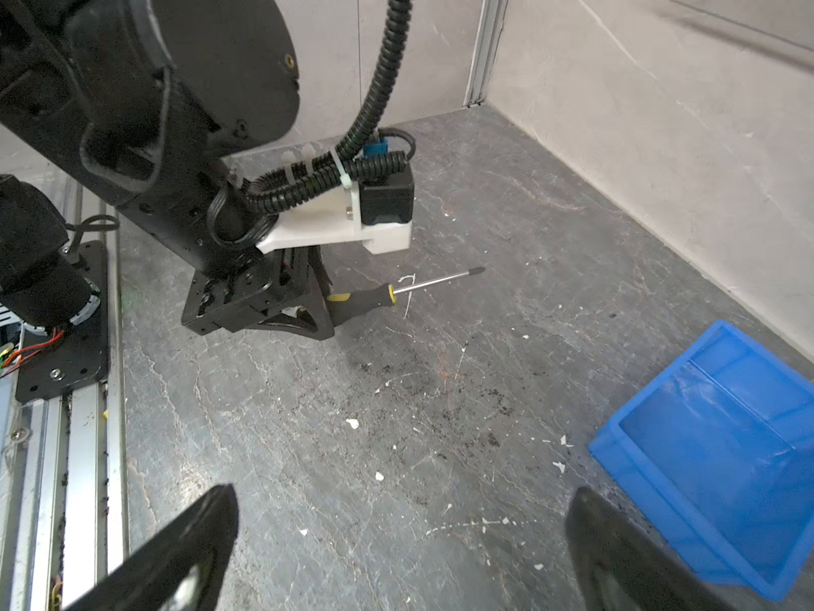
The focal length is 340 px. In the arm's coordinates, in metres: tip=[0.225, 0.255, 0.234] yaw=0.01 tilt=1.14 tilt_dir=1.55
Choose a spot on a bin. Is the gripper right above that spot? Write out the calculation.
Bin: at (738, 454)
Where the gripper would land: (380, 562)
Error right in the picture ≈ 0.345 m
Error up in the picture ≈ 0.079 m
Picture right, in the arm's axes = (cos(yaw), sin(yaw)) = (cos(0.01), sin(0.01)) = (1.000, 0.010)
Picture up, in the arm's axes = (-sin(yaw), cos(yaw)) = (-0.010, 1.000)
Move = error right × picture right + error up × picture up = 0.345 × (1.000, 0.010) + 0.079 × (-0.010, 1.000) = (0.344, 0.082) m
New position = tip + move = (0.225, 0.255) + (0.344, 0.082) = (0.569, 0.337) m
Distance to move = √(0.344² + 0.082²) = 0.354 m
Lined up (within 0.02 m)? 0.354 ≥ 0.02, so no
